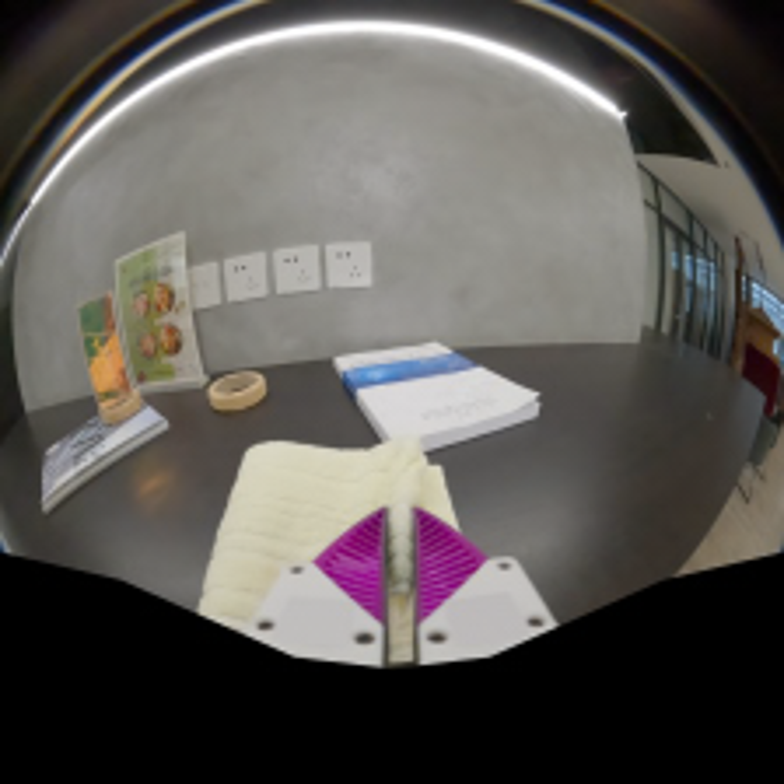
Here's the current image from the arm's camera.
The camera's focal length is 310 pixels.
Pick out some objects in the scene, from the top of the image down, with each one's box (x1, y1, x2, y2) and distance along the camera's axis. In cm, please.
1. magazine: [116, 234, 206, 392], 42.8 cm
2. white wall socket: [326, 242, 374, 287], 54.8 cm
3. white wall socket: [273, 245, 322, 294], 53.3 cm
4. white wall socket: [224, 252, 270, 301], 51.6 cm
5. white wall socket: [189, 262, 220, 312], 49.8 cm
6. white blue book: [336, 343, 539, 452], 40.1 cm
7. beige tape roll: [206, 371, 266, 413], 47.9 cm

